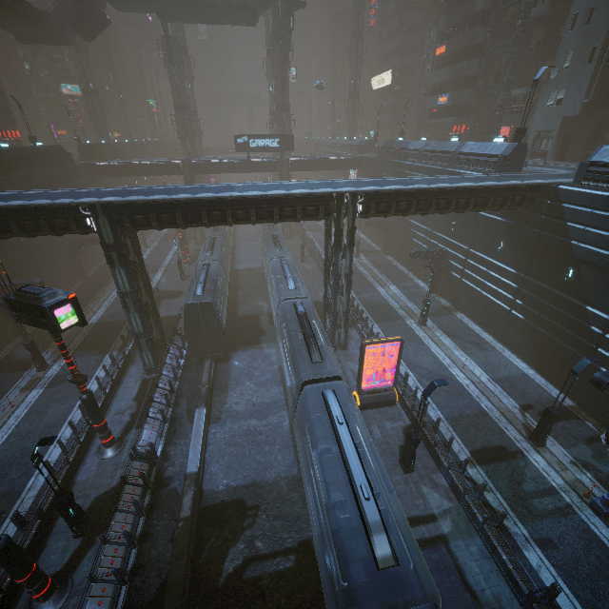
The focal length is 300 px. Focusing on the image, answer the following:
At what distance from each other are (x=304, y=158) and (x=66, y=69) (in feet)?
204

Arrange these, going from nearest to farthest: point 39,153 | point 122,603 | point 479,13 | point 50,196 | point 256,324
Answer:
point 122,603 < point 50,196 < point 256,324 < point 39,153 < point 479,13

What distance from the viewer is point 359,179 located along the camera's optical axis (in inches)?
828

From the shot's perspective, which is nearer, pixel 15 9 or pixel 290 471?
pixel 290 471

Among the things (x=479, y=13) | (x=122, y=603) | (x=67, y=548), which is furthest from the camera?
(x=479, y=13)

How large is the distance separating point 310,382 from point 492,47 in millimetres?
44613

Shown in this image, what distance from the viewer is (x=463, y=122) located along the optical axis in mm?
42438

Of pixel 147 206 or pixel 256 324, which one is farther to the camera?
pixel 256 324

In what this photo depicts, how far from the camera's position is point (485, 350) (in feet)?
77.7

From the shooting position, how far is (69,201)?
1469 cm

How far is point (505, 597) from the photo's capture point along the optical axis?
436 inches

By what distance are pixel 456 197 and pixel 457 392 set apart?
12.7 metres

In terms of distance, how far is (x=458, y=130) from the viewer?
4419 cm

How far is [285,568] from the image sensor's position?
41.9ft

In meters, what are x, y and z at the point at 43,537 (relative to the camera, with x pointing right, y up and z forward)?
(-11.00, -9.80, 12.83)

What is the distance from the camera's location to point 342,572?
1031 cm

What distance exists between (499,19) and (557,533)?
4856cm

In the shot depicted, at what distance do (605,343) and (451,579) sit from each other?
48.7 ft

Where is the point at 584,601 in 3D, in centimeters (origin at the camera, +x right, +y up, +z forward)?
(1008, -1070, 1095)

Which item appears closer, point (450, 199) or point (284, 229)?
point (450, 199)

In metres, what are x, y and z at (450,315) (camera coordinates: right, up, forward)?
(13.59, -1.02, 28.33)

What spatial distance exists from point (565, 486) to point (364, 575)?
1218 centimetres

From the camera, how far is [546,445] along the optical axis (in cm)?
1645
